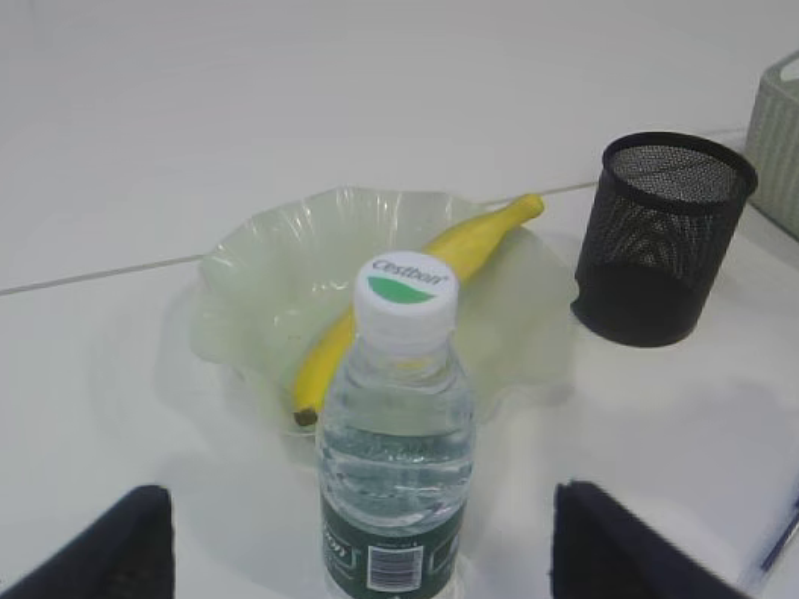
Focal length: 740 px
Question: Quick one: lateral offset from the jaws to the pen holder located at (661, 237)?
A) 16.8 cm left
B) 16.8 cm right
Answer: B) 16.8 cm right

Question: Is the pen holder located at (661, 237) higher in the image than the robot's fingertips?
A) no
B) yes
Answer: B) yes

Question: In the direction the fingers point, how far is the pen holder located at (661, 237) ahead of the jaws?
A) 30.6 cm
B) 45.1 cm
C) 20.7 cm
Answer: A) 30.6 cm

